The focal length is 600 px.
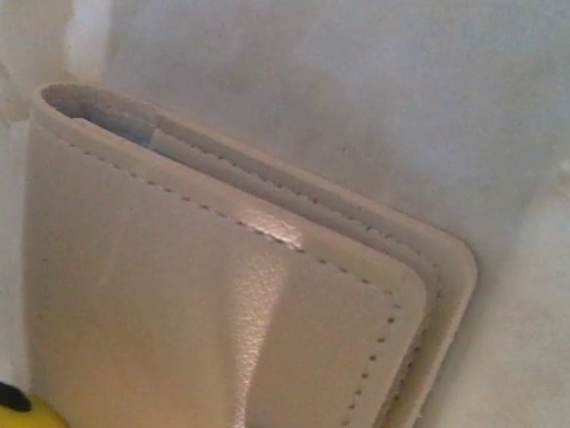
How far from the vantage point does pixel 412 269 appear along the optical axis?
0.251ft

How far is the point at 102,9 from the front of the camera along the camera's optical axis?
0.355 ft

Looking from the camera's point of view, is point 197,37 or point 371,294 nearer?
point 371,294

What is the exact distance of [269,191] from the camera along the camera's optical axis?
8.7cm

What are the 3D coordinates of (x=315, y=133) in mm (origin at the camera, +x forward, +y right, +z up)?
(89, 4, 12)

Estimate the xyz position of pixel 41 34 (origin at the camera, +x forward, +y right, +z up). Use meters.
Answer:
(0.119, -0.050, 0.037)

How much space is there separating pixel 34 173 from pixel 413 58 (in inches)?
2.44

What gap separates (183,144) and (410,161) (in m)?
0.04

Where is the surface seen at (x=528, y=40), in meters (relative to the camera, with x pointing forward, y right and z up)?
(0.071, 0.028, 0.020)

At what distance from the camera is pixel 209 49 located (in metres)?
0.10

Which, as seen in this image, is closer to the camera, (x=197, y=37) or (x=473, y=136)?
(x=473, y=136)

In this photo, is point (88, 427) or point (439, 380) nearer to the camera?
point (439, 380)

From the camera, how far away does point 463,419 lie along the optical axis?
3.37 inches

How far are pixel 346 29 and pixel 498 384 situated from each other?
0.05 m

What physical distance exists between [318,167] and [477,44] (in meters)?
0.03

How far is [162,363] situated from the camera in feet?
0.31

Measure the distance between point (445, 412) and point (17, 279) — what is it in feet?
0.35

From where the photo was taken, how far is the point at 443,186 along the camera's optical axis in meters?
0.08

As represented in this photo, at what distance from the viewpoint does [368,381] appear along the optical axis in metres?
0.08

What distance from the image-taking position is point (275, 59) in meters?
0.09

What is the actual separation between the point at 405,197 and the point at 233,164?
0.03 metres
